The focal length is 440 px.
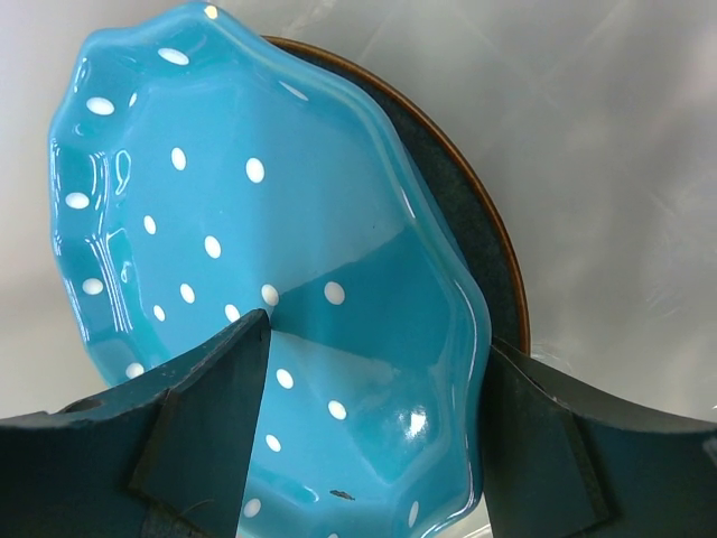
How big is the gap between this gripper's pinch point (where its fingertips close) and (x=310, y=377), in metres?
0.022

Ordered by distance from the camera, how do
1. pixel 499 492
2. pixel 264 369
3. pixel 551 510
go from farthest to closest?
1. pixel 264 369
2. pixel 499 492
3. pixel 551 510

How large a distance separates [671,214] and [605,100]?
0.134 ft

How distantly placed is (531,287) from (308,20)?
127 millimetres

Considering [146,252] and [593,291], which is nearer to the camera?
[593,291]

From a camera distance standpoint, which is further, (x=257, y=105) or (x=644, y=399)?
(x=644, y=399)

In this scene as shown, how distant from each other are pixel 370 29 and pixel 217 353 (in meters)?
0.121

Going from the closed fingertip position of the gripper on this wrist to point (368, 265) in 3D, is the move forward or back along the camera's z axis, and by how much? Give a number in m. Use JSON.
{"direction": "back", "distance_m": 0.024}

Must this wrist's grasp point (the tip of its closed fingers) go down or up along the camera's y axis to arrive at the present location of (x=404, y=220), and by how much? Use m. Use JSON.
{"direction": "up", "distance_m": 0.033}

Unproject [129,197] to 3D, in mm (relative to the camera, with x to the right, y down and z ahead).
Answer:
(-94, -31, 175)

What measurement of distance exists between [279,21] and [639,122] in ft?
0.427

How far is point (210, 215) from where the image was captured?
15.3cm

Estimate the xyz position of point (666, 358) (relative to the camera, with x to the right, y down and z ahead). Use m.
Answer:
(0.102, 0.028, 0.147)

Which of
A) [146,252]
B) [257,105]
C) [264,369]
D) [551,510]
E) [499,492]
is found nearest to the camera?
[551,510]

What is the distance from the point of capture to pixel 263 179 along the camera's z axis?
0.438ft

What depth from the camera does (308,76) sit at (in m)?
0.105

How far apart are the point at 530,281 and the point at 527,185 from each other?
0.034m

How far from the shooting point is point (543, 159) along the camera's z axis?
14.4 centimetres

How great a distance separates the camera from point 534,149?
14.4cm

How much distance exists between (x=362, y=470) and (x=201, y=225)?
4.05 inches

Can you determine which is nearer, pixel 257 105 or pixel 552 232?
pixel 257 105

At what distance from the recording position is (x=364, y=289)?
128 mm

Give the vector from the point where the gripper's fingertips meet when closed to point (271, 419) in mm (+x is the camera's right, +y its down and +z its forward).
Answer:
(-33, 36, 16)

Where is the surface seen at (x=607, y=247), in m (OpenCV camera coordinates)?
(0.081, -0.009, 0.144)

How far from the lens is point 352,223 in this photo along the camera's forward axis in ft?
0.401

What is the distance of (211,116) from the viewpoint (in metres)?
0.134

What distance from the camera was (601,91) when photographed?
0.132 m
